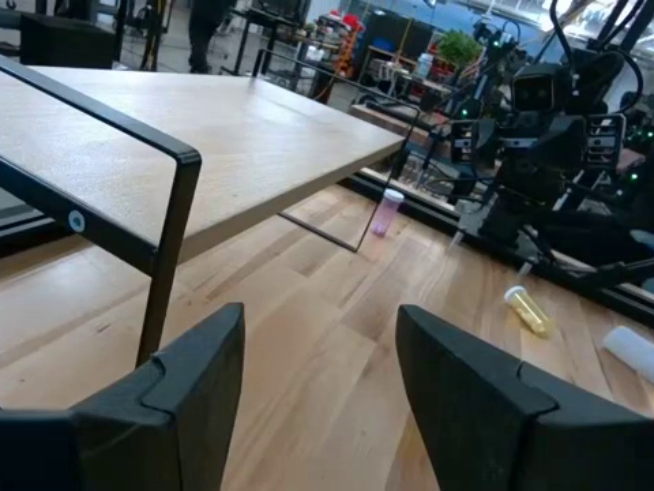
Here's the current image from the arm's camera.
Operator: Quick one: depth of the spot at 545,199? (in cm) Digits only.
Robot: 66.5
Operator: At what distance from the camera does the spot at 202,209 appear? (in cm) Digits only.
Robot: 17.2
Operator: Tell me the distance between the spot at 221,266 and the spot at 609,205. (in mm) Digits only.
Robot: 513
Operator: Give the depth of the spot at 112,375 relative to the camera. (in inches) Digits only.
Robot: 10.4
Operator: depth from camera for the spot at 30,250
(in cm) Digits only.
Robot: 33.5
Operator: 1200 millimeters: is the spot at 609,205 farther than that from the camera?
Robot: No
